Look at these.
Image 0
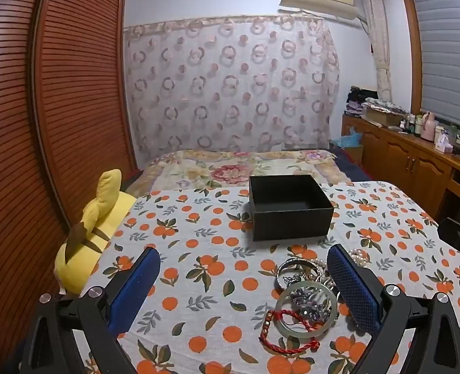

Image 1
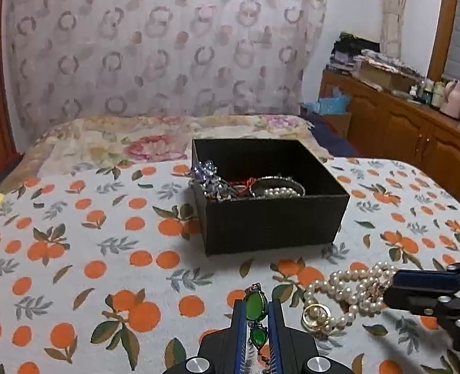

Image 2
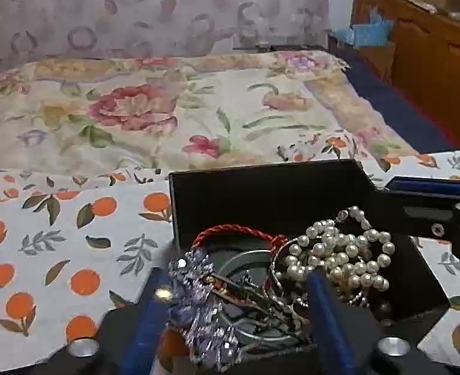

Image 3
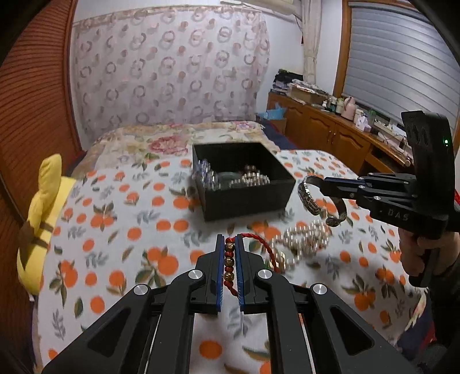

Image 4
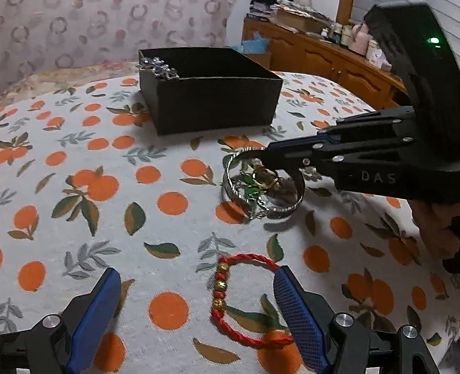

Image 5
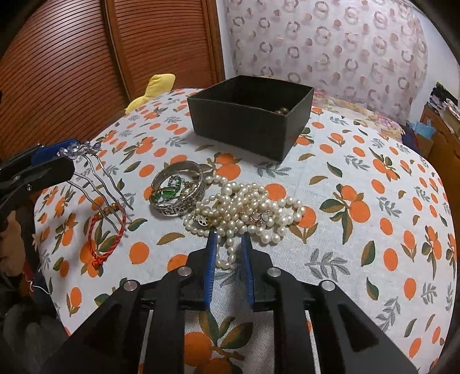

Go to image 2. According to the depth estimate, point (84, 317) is 20.7 cm from the camera.
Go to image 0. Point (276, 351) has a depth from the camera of 16.2 cm.
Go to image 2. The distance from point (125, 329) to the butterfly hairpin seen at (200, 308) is 6.8 cm.
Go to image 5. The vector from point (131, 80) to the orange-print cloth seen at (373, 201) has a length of 98.3 cm.
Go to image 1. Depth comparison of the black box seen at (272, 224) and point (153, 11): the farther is point (153, 11).
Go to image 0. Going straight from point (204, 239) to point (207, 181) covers 86.5 cm.
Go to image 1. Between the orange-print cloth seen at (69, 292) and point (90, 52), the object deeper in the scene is point (90, 52).
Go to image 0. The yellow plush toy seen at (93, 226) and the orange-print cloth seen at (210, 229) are 35.5 cm apart.
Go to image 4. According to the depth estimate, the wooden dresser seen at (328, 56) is 141.0 cm from the camera.
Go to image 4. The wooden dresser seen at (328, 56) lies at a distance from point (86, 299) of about 177.6 cm.
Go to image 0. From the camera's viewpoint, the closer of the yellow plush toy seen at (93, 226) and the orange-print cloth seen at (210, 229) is the orange-print cloth.
